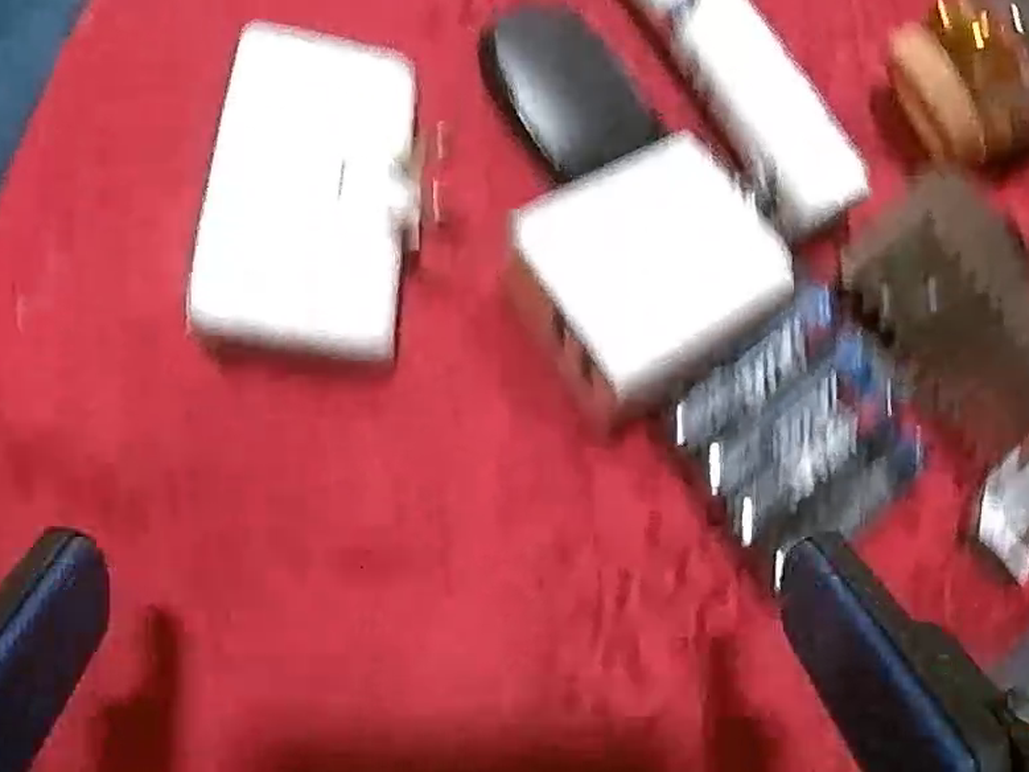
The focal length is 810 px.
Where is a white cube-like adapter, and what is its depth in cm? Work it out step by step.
Location: (649, 274)
Edges: (580, 178), (723, 356)
Apparent size = sqrt((723 - 580)^2 + (356 - 178)^2) = 228 px
True size: about 4.5 cm
Distance = focal length * true size / apparent size = 810 * 4.5 / 228 = 16.0 cm
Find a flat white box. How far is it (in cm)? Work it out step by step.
Location: (312, 194)
Edges: (207, 176), (421, 217)
Apparent size = sqrt((421 - 207)^2 + (217 - 176)^2) = 218 px
True size: about 4.5 cm
Distance = focal length * true size / apparent size = 810 * 4.5 / 218 = 16.7 cm
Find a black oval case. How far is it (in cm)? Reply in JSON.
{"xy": [563, 89], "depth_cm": 18.0}
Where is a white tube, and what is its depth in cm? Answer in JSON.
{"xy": [735, 62], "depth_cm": 18.2}
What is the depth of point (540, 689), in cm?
13.6
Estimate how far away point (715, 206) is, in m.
0.156
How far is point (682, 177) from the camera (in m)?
0.161
